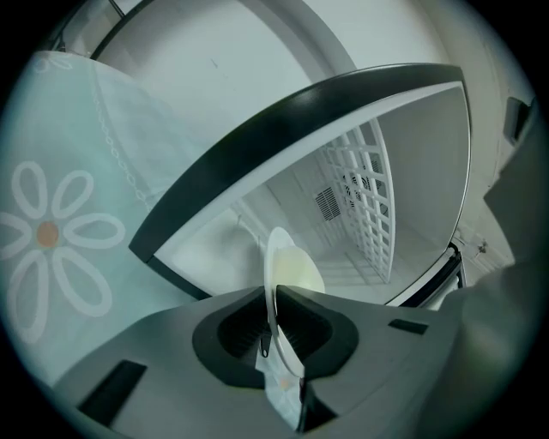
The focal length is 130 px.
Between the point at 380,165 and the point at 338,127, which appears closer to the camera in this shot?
the point at 338,127

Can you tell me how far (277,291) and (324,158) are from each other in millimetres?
257

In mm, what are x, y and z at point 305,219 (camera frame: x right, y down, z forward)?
(79, 2, 321)

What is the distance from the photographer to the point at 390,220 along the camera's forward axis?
138mm

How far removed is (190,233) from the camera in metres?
0.07

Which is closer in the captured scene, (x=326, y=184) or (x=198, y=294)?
(x=198, y=294)

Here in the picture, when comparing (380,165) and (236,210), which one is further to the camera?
(380,165)

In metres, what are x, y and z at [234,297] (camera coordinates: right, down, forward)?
(-0.028, 0.055, 0.080)

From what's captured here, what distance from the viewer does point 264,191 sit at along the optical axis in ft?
0.90

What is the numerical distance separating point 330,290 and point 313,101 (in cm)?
38.6

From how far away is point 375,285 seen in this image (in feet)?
0.82

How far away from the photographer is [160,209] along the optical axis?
6.2 centimetres

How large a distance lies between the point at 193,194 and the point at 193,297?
140mm

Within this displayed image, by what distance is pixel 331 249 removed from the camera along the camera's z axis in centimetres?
38.1

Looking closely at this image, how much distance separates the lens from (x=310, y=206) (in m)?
0.30

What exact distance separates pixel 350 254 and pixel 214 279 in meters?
0.38

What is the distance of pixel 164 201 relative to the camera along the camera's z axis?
0.06 meters

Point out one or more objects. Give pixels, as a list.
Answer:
- plate (287, 266)
